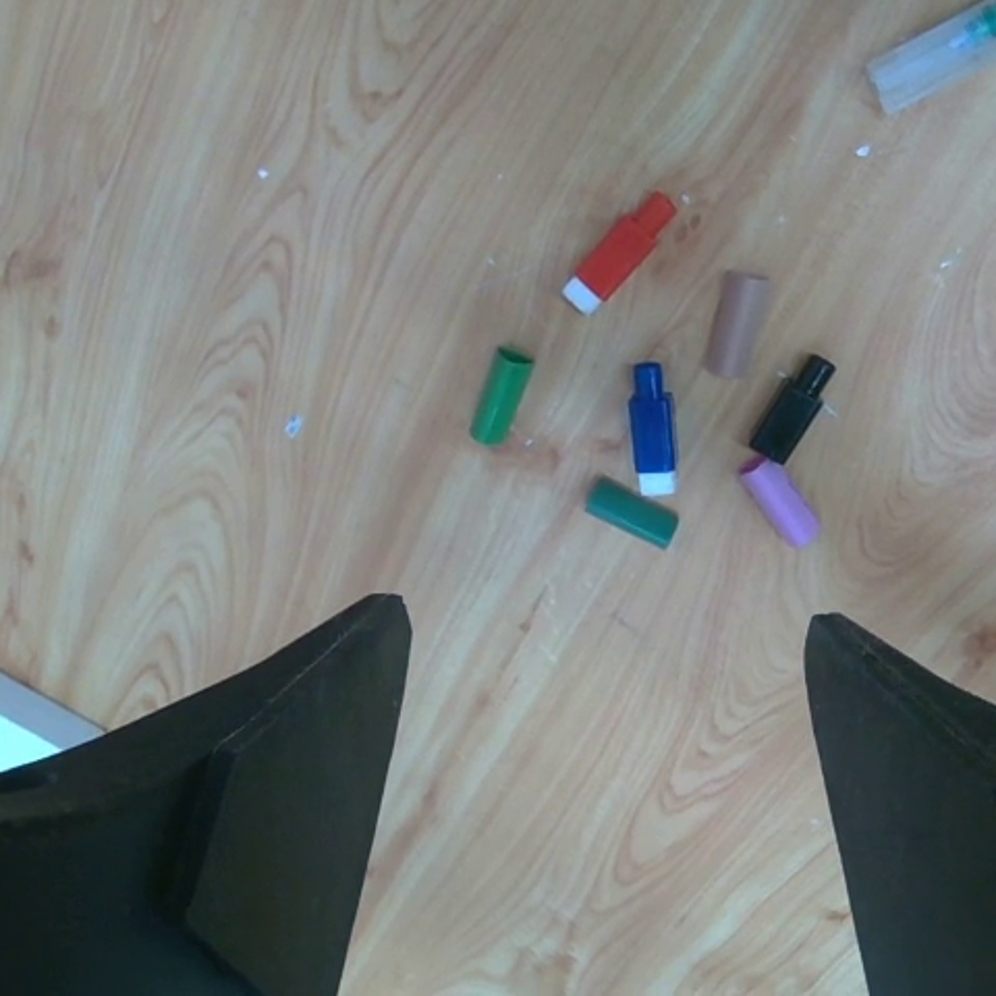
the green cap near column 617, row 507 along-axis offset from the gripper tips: 107 mm.
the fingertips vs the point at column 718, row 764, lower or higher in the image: Higher.
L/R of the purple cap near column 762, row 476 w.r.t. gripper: Right.
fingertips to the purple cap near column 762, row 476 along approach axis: 106 mm.
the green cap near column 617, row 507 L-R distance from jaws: 3 mm right.
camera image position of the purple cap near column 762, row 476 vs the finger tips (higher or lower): Higher.
